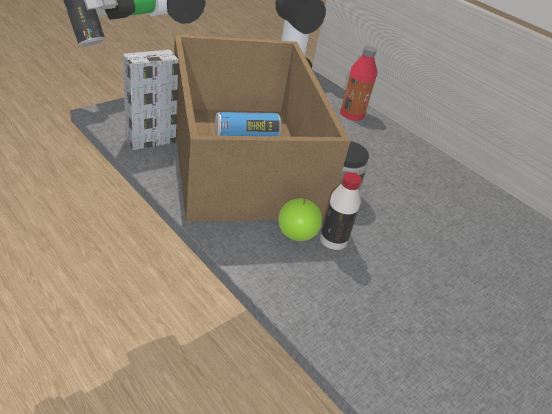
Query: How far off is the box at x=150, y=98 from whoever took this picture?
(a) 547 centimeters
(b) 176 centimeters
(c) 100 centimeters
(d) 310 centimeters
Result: c
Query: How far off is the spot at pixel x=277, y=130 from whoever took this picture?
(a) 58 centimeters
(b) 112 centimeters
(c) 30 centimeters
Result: b
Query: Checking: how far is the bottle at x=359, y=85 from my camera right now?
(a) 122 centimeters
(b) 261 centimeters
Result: a
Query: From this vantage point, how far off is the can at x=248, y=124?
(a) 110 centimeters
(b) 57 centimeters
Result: a
